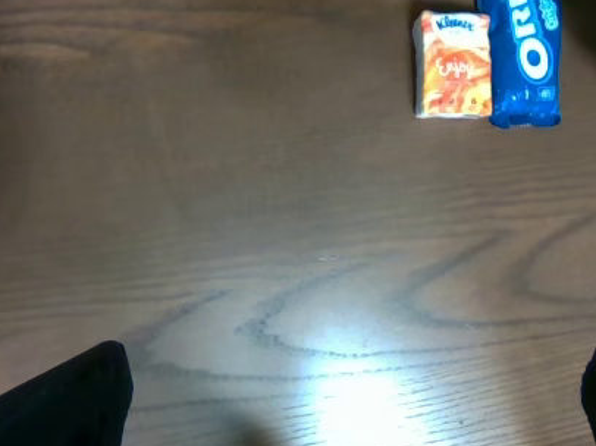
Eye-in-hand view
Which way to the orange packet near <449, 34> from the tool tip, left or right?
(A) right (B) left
(A)

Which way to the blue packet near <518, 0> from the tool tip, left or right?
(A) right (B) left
(A)

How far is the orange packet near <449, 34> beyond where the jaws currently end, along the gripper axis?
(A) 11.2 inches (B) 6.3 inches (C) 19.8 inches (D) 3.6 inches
(A)

